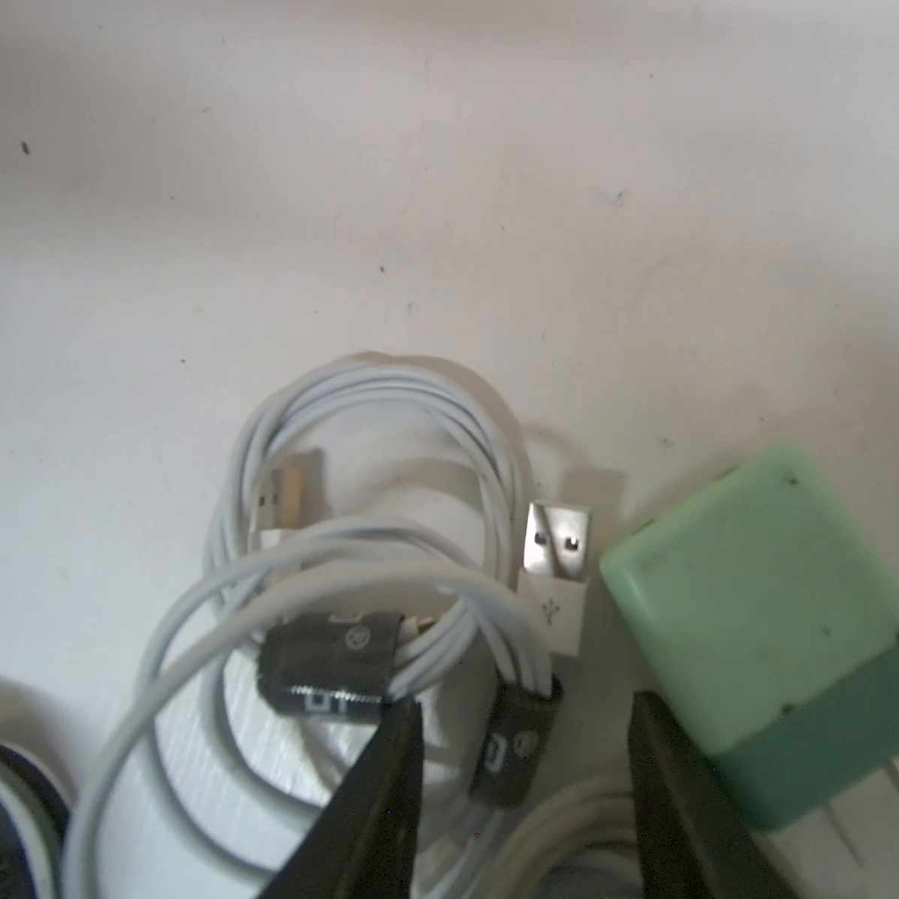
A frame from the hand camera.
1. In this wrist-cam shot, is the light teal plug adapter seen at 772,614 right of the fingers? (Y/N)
Y
